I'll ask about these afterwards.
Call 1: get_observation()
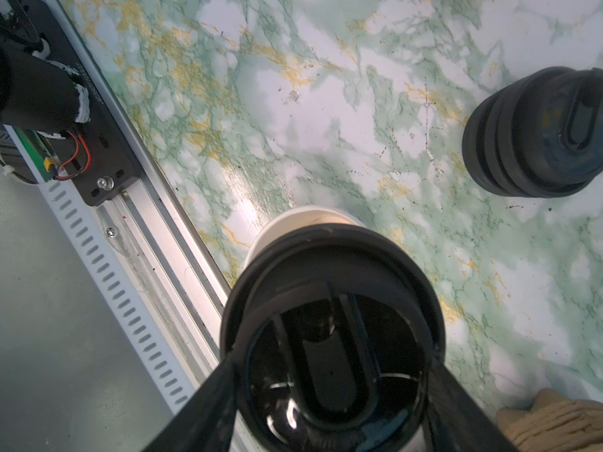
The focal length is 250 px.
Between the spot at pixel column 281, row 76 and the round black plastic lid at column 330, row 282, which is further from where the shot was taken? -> The spot at pixel column 281, row 76.
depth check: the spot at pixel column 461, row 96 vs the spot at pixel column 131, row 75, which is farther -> The spot at pixel column 131, row 75.
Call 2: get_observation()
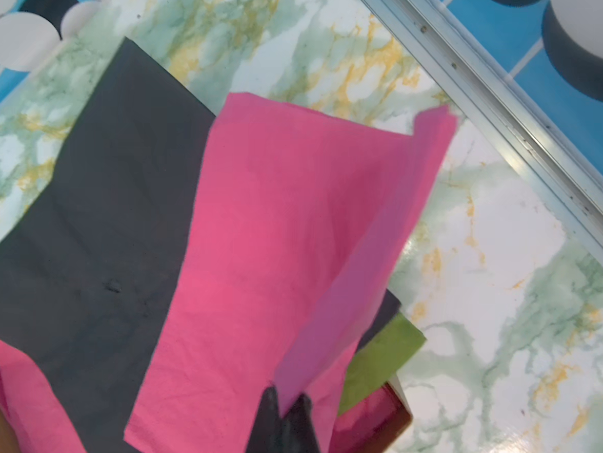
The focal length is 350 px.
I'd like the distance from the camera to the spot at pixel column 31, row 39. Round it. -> Approx. 11 inches.
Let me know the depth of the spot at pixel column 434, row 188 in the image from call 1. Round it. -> Approx. 9 inches.
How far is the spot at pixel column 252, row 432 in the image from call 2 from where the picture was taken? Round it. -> Approx. 3 inches.
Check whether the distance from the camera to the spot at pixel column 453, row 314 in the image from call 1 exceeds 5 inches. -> Yes.
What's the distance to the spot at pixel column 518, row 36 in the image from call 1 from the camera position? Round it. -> Approx. 8 inches.
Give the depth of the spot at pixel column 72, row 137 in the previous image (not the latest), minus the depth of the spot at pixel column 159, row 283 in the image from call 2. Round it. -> 3 inches.
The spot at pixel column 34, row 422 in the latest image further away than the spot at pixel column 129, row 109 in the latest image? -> Yes.
